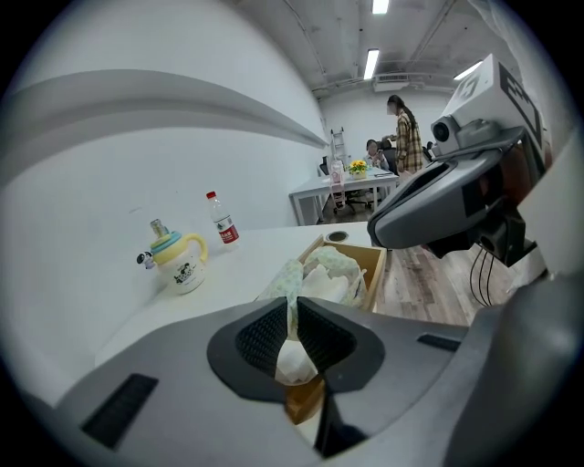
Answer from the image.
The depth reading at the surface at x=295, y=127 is 141.7cm.
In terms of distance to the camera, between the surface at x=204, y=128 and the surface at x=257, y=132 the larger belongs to the surface at x=257, y=132.
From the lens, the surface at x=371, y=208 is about 222.9cm away.
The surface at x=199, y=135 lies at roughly 49.9cm from the camera.
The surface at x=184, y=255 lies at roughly 30.8cm from the camera.
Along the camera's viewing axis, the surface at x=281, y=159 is 124.1cm out.
